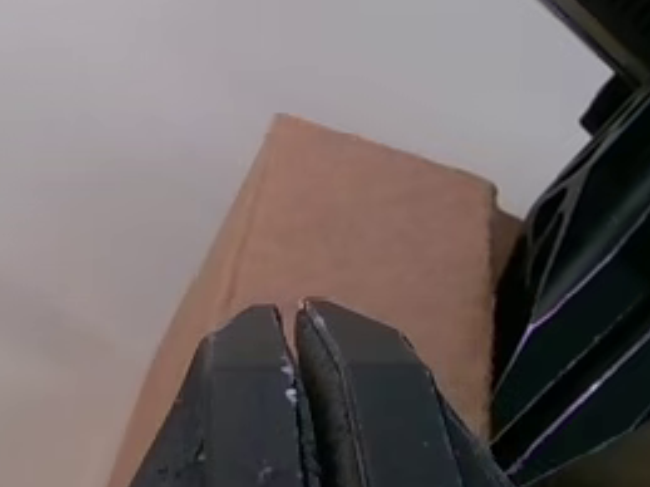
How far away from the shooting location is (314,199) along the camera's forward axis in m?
0.140

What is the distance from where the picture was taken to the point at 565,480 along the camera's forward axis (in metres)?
0.123

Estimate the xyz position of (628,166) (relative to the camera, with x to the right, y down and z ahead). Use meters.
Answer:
(0.039, -0.010, 0.135)

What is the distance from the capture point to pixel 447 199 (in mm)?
143

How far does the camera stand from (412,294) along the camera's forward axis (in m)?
0.121

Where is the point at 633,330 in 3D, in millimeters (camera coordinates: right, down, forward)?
(36, 10, 124)

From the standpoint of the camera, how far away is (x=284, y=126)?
0.523 feet

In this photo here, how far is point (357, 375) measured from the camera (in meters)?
0.076

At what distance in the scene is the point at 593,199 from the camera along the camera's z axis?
0.132 metres

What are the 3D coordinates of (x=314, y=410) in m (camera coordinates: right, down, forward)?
(-0.001, 0.013, 0.077)

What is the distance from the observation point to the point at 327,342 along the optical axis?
83 millimetres

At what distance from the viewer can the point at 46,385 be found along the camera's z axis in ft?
0.600
